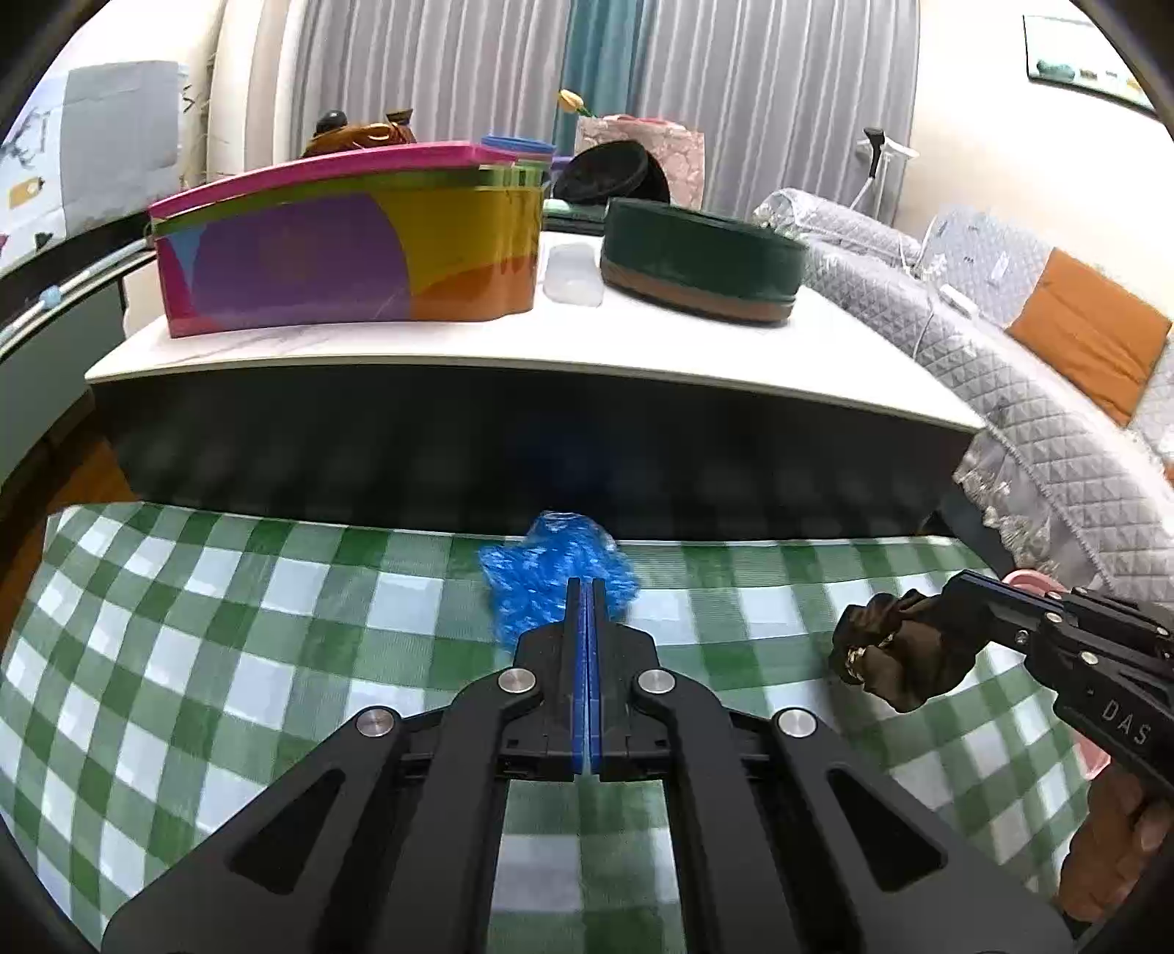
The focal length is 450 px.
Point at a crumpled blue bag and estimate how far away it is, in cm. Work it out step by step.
Pixel: (555, 569)
Endpoints: (488, 594), (624, 554)
Size in the image = √((624 − 488)² + (594 − 554)²) = 142 px
Real size ≈ 6.3 cm
Distance from the camera = focal length × real size ÷ size in the image = 450 × 6.3 ÷ 142 = 20.0 cm
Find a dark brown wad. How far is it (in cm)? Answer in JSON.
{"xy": [902, 652], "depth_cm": 14.0}
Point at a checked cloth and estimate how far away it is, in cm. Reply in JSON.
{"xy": [257, 624], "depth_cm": 16.4}
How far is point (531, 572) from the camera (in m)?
0.182
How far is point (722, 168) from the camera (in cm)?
161.5
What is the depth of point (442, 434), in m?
0.193
